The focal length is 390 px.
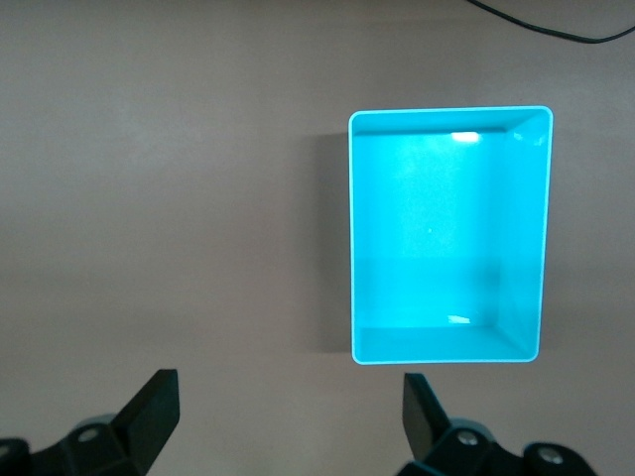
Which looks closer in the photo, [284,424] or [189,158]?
[189,158]

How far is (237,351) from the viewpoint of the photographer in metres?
0.61

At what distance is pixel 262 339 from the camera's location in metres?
0.61

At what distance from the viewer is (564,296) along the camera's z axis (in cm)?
57.9

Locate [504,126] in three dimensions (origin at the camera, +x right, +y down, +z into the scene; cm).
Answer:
(25.7, -15.7, 53.0)

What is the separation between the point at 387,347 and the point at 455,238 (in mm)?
190

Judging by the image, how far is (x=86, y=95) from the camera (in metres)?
0.56

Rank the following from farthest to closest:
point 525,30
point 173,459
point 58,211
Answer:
point 173,459 → point 58,211 → point 525,30

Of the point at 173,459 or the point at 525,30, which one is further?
the point at 173,459

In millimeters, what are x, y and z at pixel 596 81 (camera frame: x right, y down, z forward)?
(388, -221, 532)

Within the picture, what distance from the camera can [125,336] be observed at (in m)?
0.61

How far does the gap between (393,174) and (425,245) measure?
0.12m

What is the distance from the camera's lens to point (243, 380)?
0.62 m

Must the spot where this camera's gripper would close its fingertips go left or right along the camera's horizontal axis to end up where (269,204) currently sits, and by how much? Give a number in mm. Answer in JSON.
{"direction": "left", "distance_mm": 64}

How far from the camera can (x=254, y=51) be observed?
54.2 centimetres

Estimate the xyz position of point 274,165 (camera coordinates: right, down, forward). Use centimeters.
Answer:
(-6.7, -11.0, 56.5)

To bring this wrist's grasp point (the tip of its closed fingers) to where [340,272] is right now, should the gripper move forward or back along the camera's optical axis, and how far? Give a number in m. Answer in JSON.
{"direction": "forward", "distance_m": 0.422}

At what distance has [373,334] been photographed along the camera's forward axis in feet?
1.90

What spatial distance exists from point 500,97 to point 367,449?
0.58 m

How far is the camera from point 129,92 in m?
0.56

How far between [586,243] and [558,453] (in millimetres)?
582

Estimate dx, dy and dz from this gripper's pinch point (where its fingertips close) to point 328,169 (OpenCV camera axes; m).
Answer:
(0.024, -0.163, 0.399)

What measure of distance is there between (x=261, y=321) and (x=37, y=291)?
14.29 inches

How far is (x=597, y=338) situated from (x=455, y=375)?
0.22 m

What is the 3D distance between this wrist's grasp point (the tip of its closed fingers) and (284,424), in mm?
526

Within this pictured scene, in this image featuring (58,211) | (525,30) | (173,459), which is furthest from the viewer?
(173,459)

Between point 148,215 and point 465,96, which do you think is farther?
point 148,215
